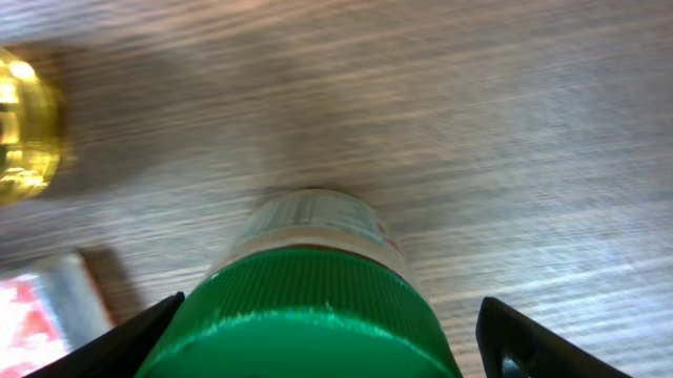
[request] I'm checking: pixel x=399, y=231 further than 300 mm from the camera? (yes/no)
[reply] No
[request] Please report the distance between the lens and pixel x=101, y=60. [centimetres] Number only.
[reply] 12.3
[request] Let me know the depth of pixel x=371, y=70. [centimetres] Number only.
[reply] 12.4
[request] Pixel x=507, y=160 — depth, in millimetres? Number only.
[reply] 131
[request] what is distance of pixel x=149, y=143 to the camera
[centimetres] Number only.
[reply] 12.9
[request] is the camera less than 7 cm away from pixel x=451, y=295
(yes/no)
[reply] No
